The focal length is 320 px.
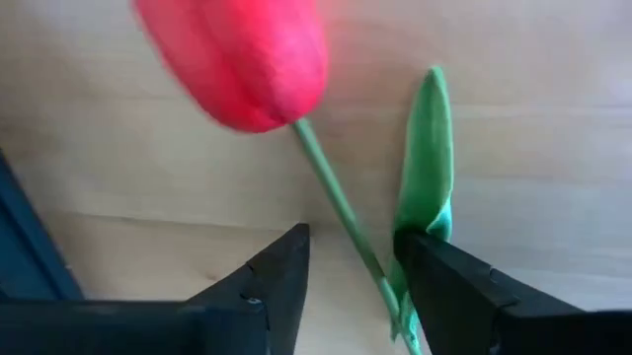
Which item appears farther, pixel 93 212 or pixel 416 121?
pixel 93 212

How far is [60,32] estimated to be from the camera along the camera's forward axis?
0.267 feet

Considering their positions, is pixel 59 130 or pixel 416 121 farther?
pixel 59 130

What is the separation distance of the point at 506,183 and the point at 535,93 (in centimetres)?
2.3

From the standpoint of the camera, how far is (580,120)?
72mm

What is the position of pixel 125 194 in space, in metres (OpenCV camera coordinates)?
(-0.063, 0.005, 0.104)

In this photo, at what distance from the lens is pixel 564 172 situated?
0.079 m

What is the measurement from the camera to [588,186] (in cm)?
8.0

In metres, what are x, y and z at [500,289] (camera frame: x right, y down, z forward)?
(0.035, 0.021, 0.061)

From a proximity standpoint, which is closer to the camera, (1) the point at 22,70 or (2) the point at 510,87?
(2) the point at 510,87

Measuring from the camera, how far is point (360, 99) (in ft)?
0.245

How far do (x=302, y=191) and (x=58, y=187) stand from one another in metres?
0.085

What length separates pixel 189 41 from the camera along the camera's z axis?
70 mm

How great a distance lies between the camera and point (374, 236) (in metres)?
0.096

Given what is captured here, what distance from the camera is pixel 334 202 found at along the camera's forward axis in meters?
0.091

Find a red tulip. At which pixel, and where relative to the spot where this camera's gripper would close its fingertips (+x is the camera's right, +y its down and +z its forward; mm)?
(238,60), offset (-28, -46, -39)

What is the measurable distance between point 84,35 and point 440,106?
0.090 m

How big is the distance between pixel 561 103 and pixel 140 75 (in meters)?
0.101
